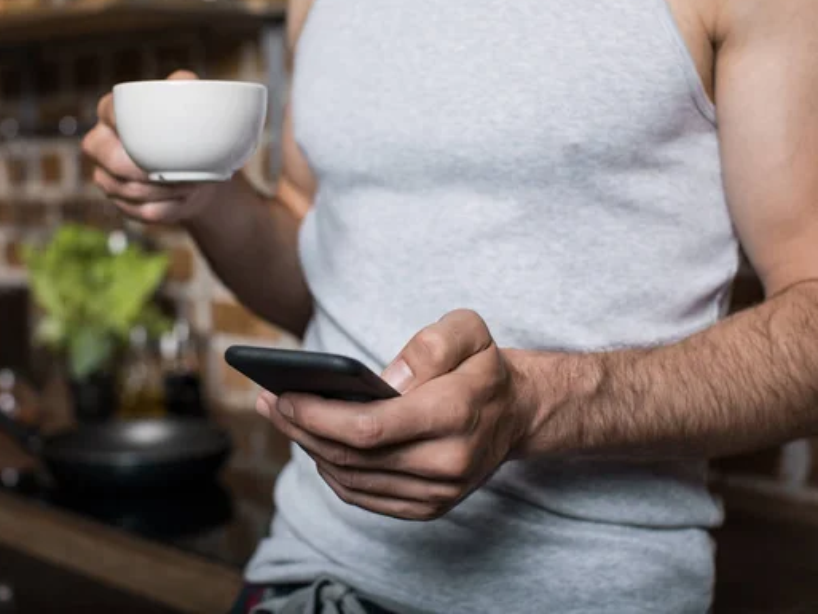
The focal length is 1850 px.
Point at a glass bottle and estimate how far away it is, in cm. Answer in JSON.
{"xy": [180, 372], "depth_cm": 266.6}
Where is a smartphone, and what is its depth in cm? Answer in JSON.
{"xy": [310, 373], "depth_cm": 134.5}
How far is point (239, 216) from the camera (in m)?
1.80
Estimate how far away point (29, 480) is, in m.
2.34
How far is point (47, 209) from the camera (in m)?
3.15
